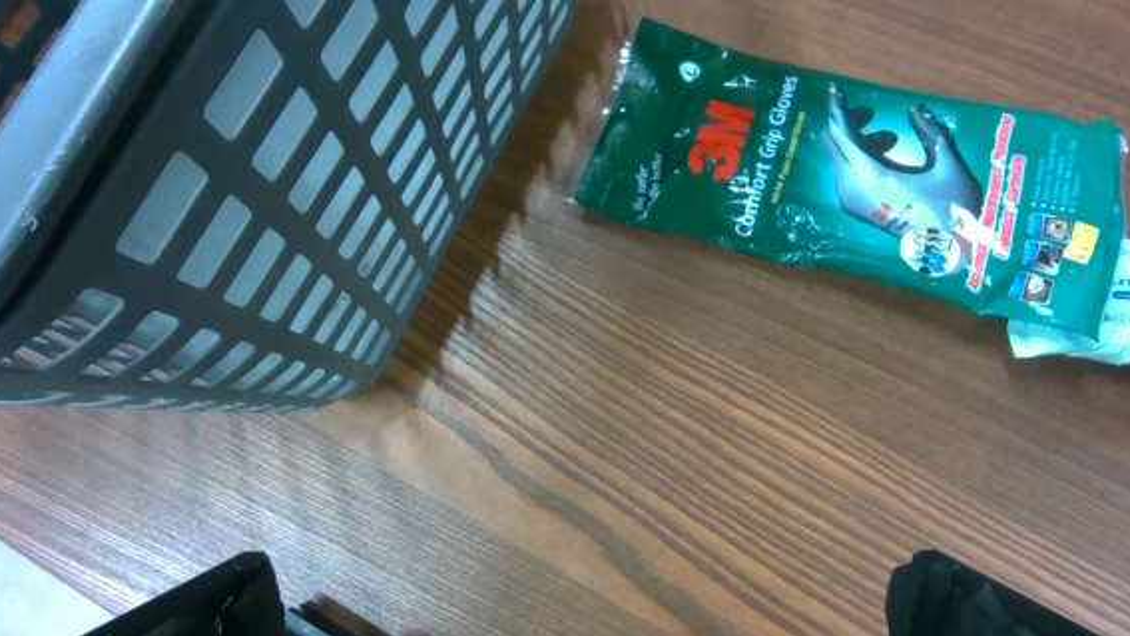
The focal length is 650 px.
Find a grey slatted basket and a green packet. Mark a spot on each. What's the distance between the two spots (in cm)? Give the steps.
Grey slatted basket: at (216, 262), depth ≈ 18.1 cm
Green packet: at (941, 196), depth ≈ 36.6 cm
Gap in the image plane ≈ 31.1 cm
Depth gap = 36.6 - 18.1 = 18.5 cm
Distance = √(gap in the image plane² + depth gap²) = √(31.1² + 18.5²) = 36.2 cm
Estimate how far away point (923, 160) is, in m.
0.376
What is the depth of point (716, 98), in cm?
40.3
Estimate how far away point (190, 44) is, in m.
0.128
